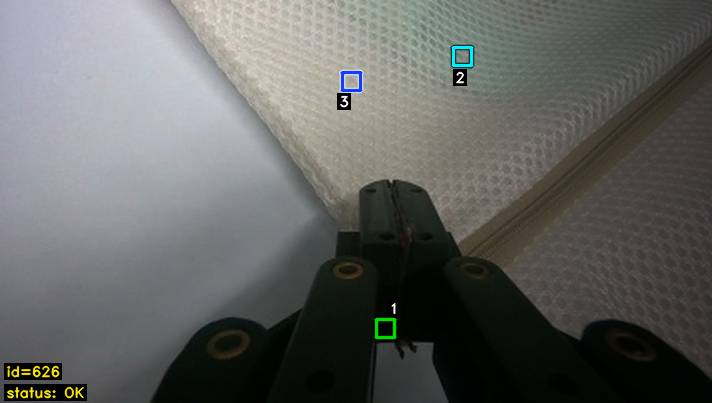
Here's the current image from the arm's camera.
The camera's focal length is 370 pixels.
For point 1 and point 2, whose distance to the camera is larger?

The farther one is point 2.

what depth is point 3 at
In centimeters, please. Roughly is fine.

The camera is 14 cm from point 3.

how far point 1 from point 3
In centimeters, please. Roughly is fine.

Somewhere around 9 cm.

